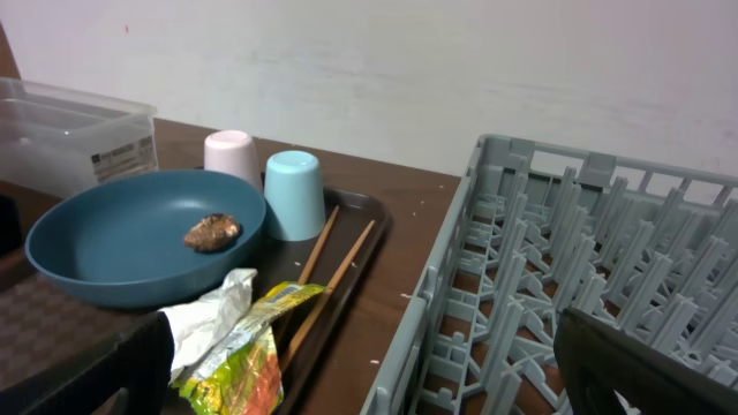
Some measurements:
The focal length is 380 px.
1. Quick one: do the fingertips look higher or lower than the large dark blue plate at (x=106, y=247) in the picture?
Lower.
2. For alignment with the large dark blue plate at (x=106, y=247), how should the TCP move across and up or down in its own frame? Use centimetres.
26.4 cm left; 12.3 cm down.
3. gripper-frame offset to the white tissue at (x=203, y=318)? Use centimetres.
11.7 cm left; 11.3 cm down; 13.6 cm forward.
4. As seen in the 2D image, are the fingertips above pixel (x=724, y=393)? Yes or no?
Yes.
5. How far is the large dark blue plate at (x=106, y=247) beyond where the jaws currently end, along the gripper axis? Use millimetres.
251 mm.
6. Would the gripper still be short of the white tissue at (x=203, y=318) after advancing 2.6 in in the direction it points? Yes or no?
Yes.
